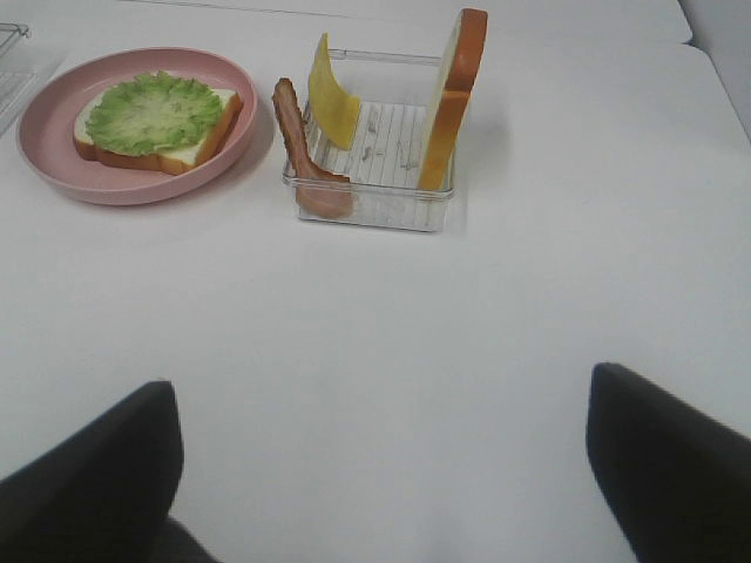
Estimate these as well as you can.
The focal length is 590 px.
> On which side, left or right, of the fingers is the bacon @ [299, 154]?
Left
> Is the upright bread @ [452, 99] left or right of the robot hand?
Right
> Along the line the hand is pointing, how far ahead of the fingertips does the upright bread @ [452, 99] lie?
13.3 in
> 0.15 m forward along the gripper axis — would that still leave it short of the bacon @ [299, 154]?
Yes
